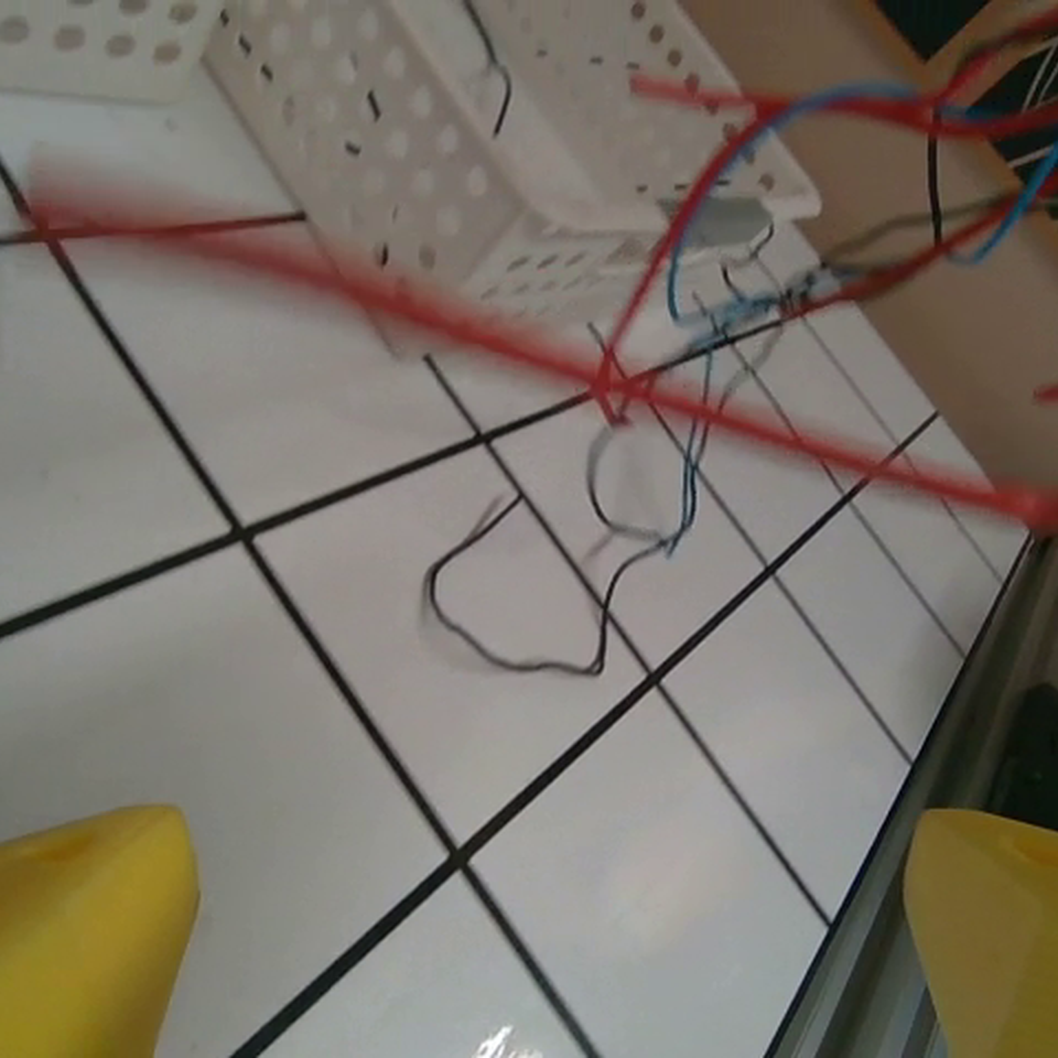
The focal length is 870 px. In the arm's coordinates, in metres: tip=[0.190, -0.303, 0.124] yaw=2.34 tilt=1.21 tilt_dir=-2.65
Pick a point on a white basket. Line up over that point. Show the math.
White basket: pixel (113, 49)
Going straight down, the gripper lands at: (198, 1005)
Error right in the picture ~ -0.093 m
Error up in the picture ~ 0.239 m
Picture right, in the arm's axes = (cos(yaw), sin(yaw)) = (cos(2.34), sin(2.34)) = (-0.696, 0.718)
Picture up, in the arm's axes = (-sin(yaw), cos(yaw)) = (-0.718, -0.696)
Move = error right * picture right + error up * picture up = -0.093 * (-0.696, 0.718) + 0.239 * (-0.718, -0.696) = (-0.107, -0.233) m
New position = tip + move = (0.190, -0.303) + (-0.107, -0.233) = (0.083, -0.536) m
Length of the move = sqrt((-0.107)**2 + (-0.233)**2) = 0.256 m
Already lined up (within 0.02 m)? 0.256 >= 0.02, so no
